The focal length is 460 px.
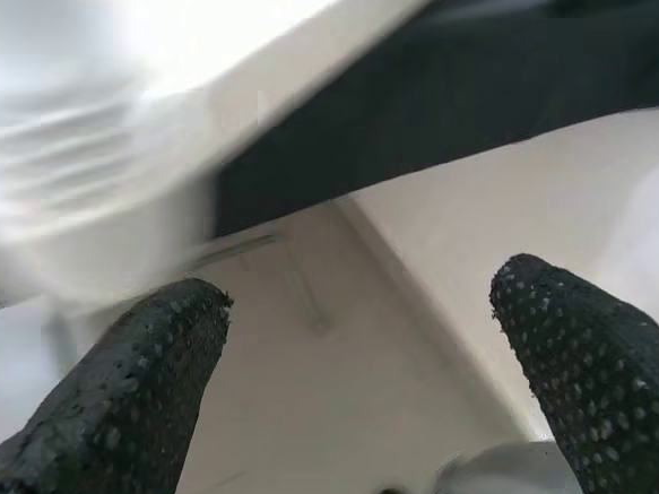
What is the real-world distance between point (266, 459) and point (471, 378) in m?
0.392

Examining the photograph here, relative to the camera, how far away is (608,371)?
0.066 m

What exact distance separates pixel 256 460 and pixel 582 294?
0.825 metres

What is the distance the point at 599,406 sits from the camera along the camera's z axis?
0.068m

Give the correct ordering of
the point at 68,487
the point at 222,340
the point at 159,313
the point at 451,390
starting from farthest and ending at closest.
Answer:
the point at 451,390, the point at 222,340, the point at 159,313, the point at 68,487

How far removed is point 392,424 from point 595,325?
845 mm

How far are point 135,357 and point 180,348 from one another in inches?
0.42

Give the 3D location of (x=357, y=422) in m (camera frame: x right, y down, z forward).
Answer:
(0.052, 0.322, 0.842)

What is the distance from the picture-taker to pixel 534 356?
0.085 m

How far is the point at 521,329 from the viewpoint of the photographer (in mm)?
90

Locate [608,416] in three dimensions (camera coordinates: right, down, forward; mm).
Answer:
(41, 25, 66)

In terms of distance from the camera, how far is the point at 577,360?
73mm

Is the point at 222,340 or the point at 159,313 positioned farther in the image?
the point at 222,340

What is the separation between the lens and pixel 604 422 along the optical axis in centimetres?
6.7

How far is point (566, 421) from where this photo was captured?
0.249 feet

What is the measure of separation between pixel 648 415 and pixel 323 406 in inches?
32.82

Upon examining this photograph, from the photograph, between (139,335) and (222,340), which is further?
(222,340)

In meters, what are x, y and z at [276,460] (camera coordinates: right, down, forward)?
(-0.093, 0.374, 0.802)

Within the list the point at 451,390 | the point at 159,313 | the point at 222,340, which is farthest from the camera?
the point at 451,390

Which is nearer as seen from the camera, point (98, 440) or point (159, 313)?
point (98, 440)

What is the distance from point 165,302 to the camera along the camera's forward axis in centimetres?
8.1

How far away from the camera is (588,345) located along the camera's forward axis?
7.1cm
